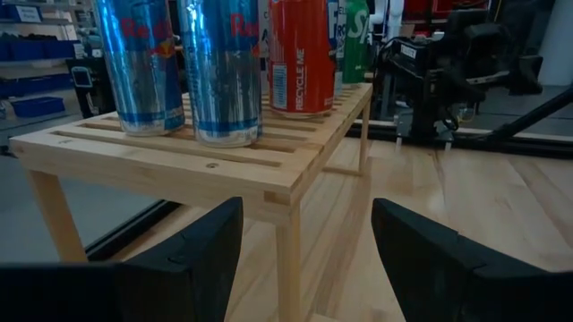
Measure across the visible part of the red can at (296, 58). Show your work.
Real size ≈ 6.0 cm
Edge pixels: (269, 58), (335, 59)
Apparent size = √((335 − 269)² + (59 − 58)²) = 66 px
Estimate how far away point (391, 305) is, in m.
0.281
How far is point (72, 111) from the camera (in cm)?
462.0
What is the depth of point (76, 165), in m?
0.215
